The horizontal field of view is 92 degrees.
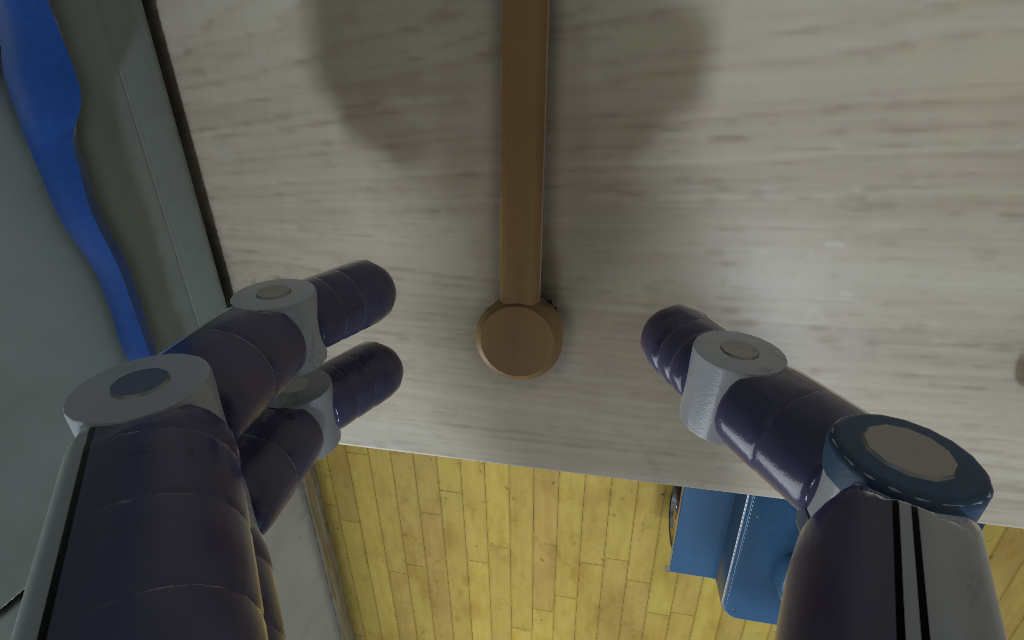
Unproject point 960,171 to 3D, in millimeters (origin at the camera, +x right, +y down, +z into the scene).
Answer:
(152, -50, 167)

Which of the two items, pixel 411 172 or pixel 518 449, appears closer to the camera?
pixel 411 172

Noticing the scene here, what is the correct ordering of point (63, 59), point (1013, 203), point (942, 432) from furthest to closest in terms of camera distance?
1. point (942, 432)
2. point (1013, 203)
3. point (63, 59)

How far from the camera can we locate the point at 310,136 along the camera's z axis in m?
0.205

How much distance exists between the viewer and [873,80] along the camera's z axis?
16.1 cm

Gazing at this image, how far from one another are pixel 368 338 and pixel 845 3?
0.735ft

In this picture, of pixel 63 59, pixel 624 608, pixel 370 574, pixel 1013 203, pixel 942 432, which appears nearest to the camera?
pixel 63 59

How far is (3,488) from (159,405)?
14.5 centimetres

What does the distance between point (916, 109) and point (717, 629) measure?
5.400ft

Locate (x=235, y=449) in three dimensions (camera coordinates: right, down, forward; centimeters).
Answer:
(-3.9, 1.8, 6.9)

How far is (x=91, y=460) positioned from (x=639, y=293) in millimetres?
183

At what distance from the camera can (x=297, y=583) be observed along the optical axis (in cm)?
141.9

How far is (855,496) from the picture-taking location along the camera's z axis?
0.068 metres

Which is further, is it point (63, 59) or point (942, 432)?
point (942, 432)

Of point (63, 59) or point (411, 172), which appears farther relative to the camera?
point (411, 172)

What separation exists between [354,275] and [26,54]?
0.417 ft

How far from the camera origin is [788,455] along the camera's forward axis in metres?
0.084

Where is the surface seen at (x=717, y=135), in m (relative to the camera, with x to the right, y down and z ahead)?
(0.074, -0.066, 0.177)

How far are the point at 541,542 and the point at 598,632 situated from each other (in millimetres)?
396

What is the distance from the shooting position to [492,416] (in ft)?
0.814

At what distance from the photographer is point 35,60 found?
0.143 m

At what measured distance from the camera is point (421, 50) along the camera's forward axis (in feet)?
0.601

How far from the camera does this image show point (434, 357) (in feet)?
0.787
